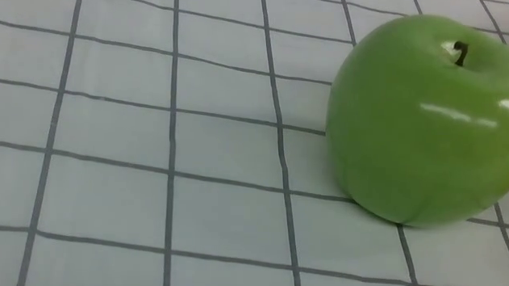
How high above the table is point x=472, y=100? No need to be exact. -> It's 6 cm up.
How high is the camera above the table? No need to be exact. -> It's 20 cm up.
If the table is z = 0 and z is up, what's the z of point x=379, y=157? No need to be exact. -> It's 4 cm up.
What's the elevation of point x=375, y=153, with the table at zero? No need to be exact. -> It's 4 cm up.
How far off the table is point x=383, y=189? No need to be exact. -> It's 2 cm up.
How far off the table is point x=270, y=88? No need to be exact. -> Its height is 0 cm.
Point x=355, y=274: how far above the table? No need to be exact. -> Its height is 0 cm.
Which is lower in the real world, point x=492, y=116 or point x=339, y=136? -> Point x=339, y=136 is lower.
